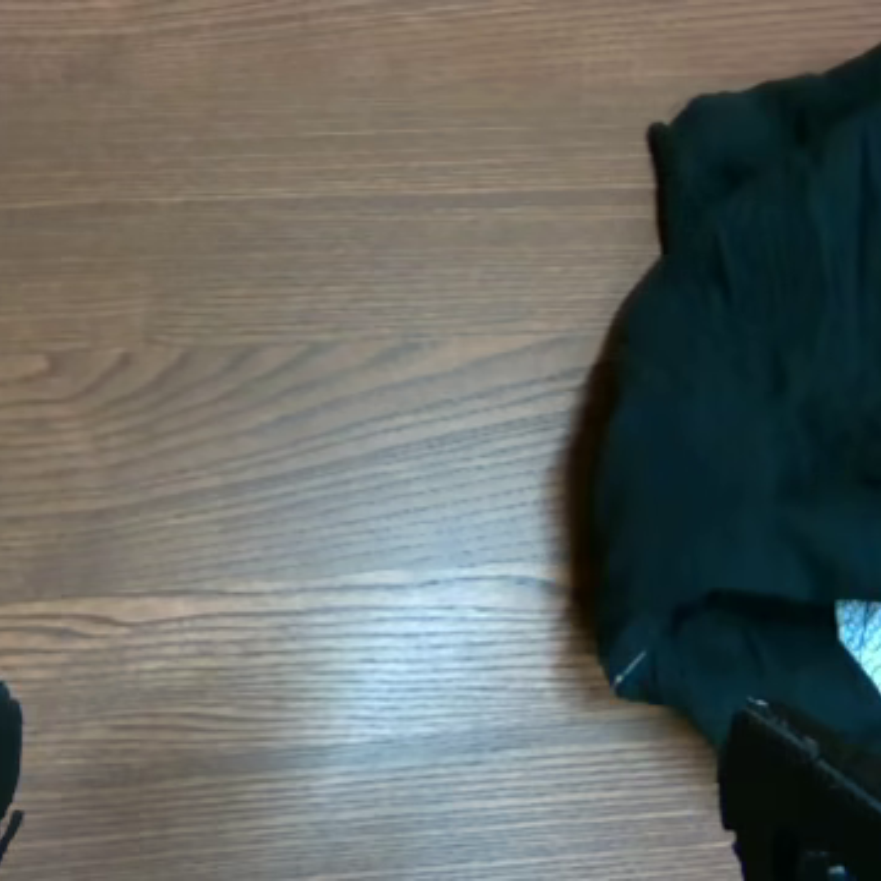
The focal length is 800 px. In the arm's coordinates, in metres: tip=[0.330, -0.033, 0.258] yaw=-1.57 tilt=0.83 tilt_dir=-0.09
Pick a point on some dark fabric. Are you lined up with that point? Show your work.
Dark fabric: pixel (877, 444)
Spot straight below the gripper: (314, 740)
Offset right in the image ≈ 0.257 m
Offset up in the image ≈ 0.130 m
Image right, in the arm's axes = (cos(yaw), sin(yaw)) = (cos(-1.57), sin(-1.57)) = (0.001, -1.000)
Image up, in the arm's axes = (-sin(yaw), cos(yaw)) = (1.000, 0.001)
Move = offset right · image right + offset up · image up = 0.257 · (0.001, -1.000) + 0.130 · (1.000, 0.001) = (0.130, -0.257) m
Goal = tip + move = (0.330, -0.033) + (0.130, -0.257) = (0.460, -0.290) m
Distance to move = √(0.130² + (-0.257)²) = 0.288 m
Lined up (within 0.02 m)? 0.288 ≥ 0.02, so no
